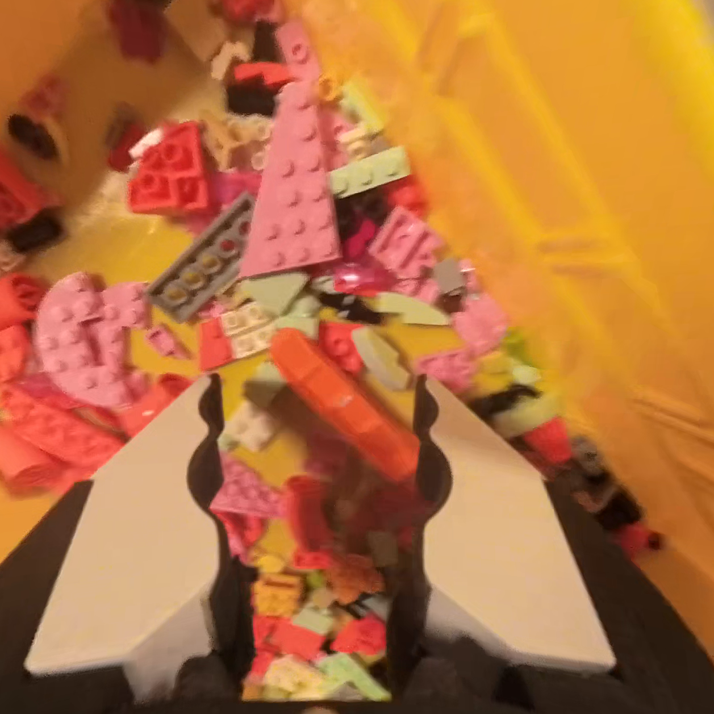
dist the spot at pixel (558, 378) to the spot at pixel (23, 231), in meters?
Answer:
0.185
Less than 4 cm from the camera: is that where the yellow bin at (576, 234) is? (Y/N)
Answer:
N
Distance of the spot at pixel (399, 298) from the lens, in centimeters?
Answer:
15.6
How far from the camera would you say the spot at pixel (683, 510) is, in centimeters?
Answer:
14.3
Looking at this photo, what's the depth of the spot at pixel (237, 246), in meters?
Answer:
0.151
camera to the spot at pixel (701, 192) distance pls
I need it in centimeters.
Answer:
6.8
